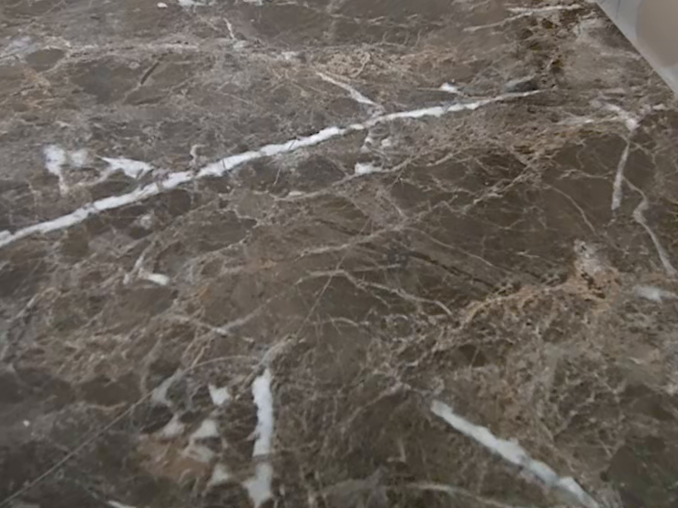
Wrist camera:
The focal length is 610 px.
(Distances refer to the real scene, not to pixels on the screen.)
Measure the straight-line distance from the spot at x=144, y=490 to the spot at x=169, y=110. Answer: ~6.1 in
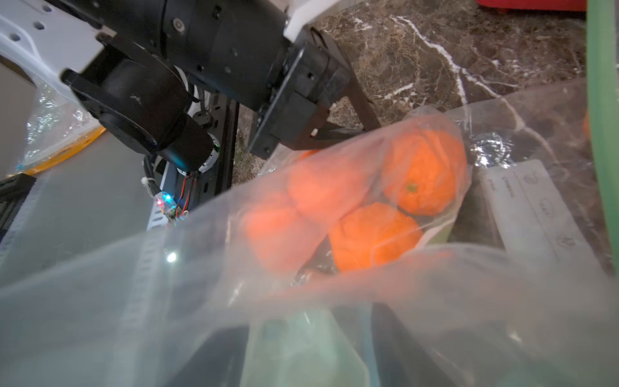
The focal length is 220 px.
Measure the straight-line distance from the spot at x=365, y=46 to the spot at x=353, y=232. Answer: ~11.5 in
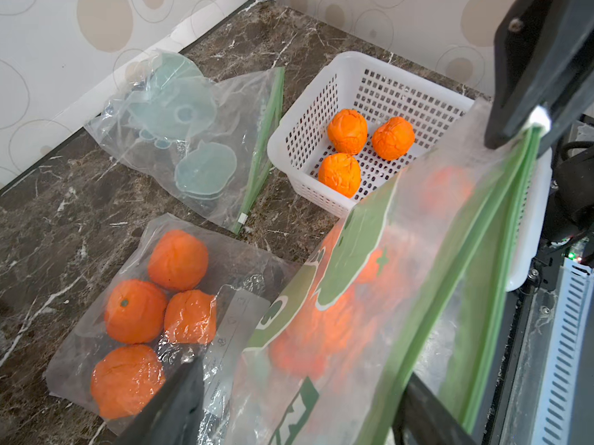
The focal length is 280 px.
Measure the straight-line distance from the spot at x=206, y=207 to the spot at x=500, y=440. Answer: ~18.8 in
